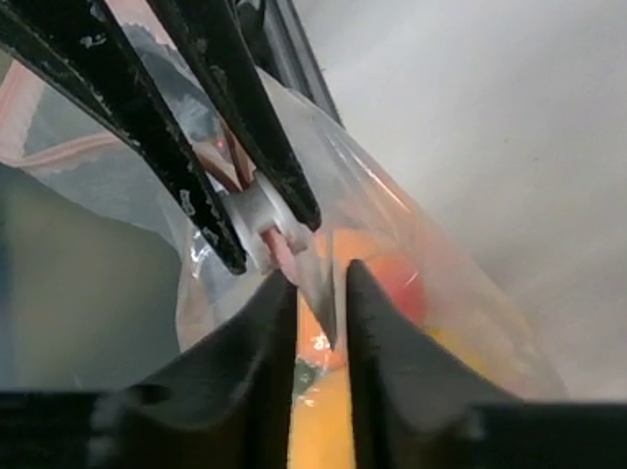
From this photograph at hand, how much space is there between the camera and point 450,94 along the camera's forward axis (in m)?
0.46

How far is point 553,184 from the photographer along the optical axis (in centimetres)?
39.2

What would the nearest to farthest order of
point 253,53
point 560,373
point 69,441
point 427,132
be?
point 69,441
point 560,373
point 427,132
point 253,53

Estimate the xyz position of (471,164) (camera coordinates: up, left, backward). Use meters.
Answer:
(0.051, -0.108, -0.431)

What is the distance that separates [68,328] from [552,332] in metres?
0.49

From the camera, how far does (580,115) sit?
1.292 feet

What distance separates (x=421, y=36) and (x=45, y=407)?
489 mm

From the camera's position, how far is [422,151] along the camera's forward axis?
0.46 m

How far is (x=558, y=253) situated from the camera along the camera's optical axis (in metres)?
0.38

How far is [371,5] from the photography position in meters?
0.53

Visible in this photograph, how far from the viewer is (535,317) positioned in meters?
0.38

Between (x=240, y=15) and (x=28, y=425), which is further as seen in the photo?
(x=240, y=15)

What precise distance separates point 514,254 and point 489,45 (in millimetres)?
159

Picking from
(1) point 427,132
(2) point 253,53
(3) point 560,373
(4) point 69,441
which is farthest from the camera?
(2) point 253,53

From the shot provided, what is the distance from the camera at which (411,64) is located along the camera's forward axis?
49.0cm

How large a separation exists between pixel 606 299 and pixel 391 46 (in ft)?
0.87

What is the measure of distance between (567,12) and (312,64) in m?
0.22

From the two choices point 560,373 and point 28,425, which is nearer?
point 28,425

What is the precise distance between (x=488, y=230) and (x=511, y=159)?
49 millimetres

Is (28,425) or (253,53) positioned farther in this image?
(253,53)

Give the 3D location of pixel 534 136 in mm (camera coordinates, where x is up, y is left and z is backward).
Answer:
(66, -144, -408)

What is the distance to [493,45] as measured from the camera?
1.469 feet

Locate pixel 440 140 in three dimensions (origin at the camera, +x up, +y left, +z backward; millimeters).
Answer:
(71, -91, -452)
